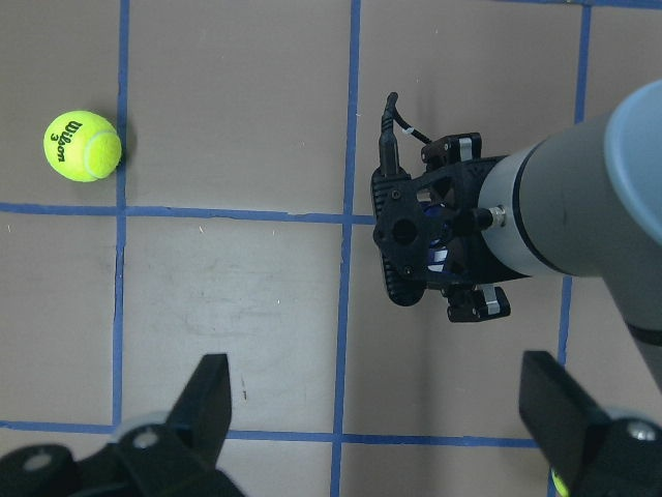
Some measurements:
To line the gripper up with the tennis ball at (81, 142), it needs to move 10 inches left.
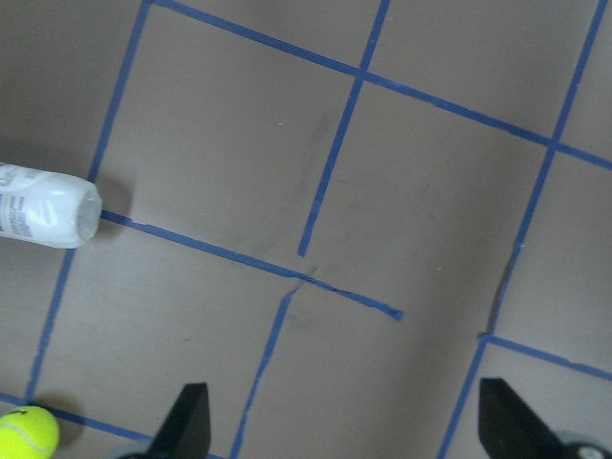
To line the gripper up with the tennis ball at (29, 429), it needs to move 12 inches left.
